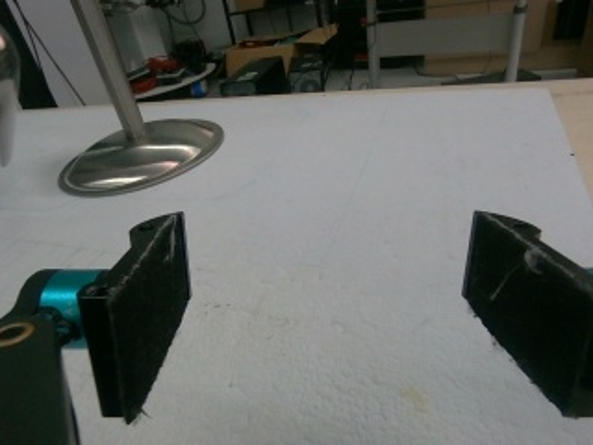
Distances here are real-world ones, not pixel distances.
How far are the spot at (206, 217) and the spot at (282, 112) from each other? Best guess: 17.8 cm.
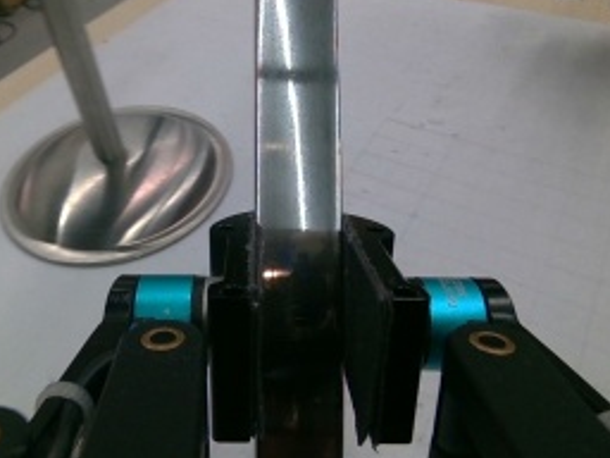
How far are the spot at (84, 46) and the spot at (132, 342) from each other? Best guess: 23.6 cm.
